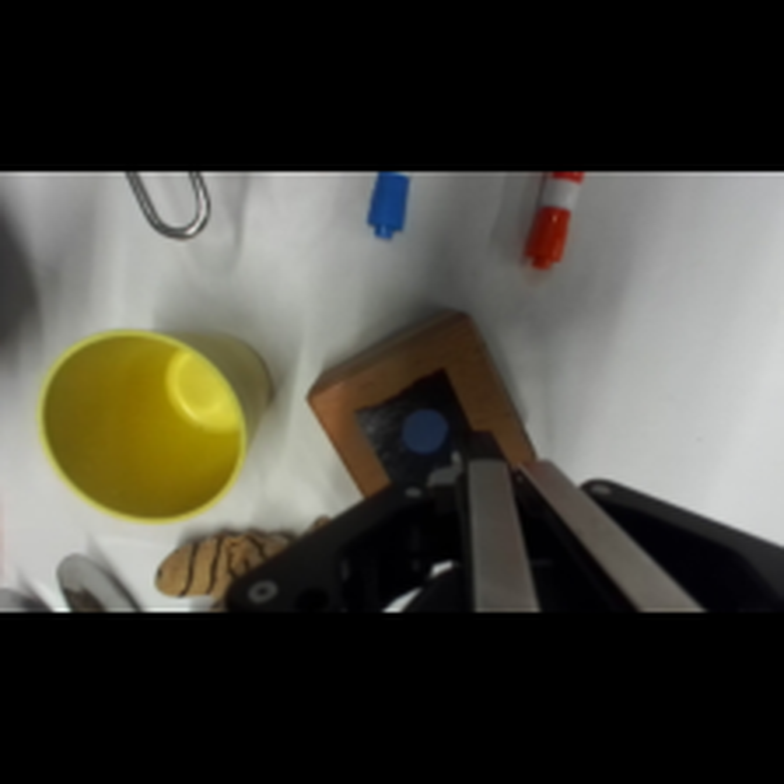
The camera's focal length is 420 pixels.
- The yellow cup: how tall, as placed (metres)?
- 0.078m
